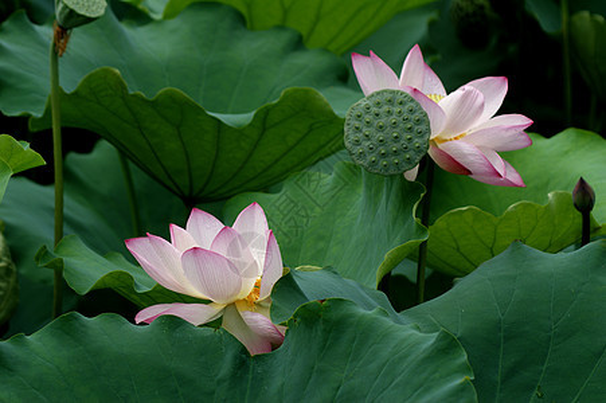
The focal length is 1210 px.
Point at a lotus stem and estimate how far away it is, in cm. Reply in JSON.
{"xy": [58, 173], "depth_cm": 148.8}
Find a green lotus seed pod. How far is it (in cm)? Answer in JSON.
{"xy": [387, 132], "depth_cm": 126.0}
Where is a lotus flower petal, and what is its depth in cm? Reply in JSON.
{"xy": [182, 312], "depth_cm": 122.4}
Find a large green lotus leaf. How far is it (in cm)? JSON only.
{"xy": [206, 136], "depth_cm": 167.0}
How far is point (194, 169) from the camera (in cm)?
173.6
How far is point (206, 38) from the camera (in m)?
1.955
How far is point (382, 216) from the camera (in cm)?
140.2
